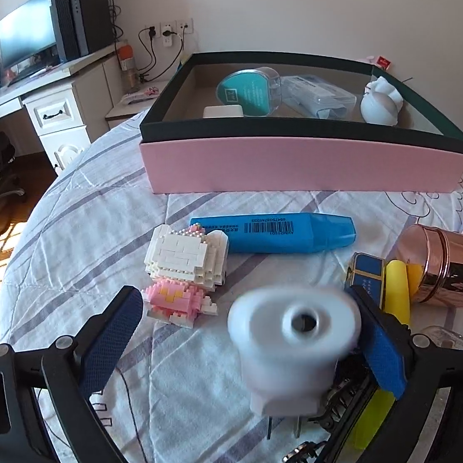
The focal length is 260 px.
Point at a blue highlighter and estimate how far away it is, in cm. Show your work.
Pixel: (305, 231)
Edges: (272, 214), (273, 252)
Size in pixels = sqrt((273 - 272)^2 + (252 - 214)^2) = 38 px
Actual size: about 2.3 cm
Distance = focal length * actual size / size in pixels = 260 * 2.3 / 38 = 15.7 cm
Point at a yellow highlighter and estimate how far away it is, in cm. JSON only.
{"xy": [397, 301], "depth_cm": 10.9}
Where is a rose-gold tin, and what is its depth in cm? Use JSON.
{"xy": [446, 265], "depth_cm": 9.9}
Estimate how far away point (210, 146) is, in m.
0.165
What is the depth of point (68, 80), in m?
0.709
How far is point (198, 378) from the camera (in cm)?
10.2
